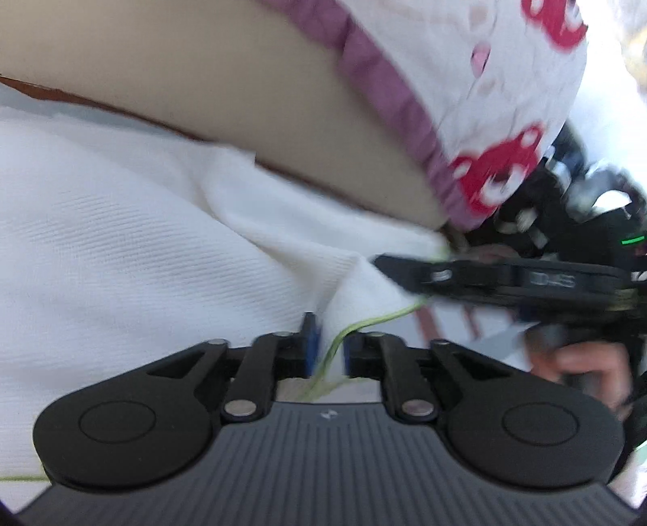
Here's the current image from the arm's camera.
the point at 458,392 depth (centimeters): 7
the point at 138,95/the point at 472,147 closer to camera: point at 138,95
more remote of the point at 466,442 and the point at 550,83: point at 550,83
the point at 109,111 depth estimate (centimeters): 22
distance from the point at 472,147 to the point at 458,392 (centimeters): 44
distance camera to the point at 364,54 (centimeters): 25
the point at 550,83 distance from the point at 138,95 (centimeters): 57
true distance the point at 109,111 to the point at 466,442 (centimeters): 35
